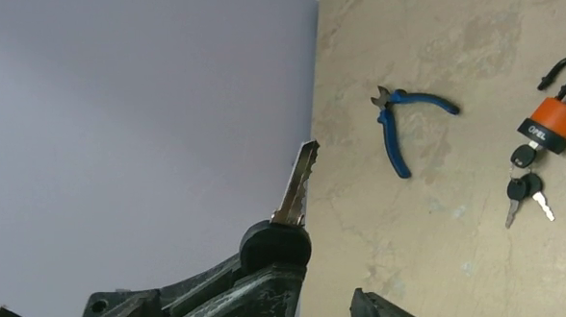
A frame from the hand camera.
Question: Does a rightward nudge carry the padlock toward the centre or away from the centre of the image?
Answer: Away from the centre

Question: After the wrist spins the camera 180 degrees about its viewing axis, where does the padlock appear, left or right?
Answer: Left

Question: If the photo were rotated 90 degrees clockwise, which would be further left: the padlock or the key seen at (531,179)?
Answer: The key

